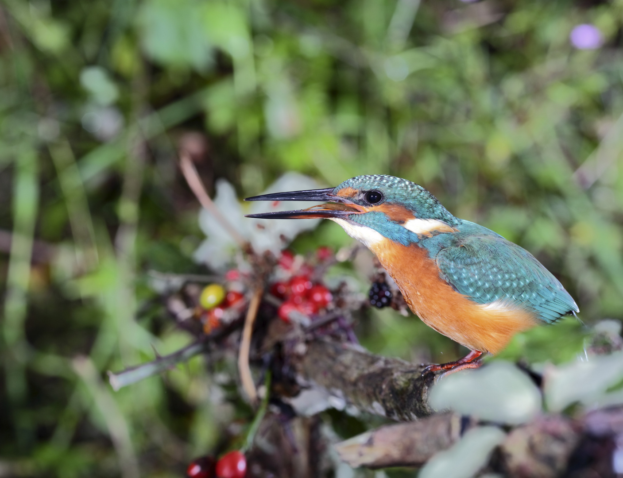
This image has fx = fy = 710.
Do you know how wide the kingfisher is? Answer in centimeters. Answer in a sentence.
It's about 5 centimetres across.
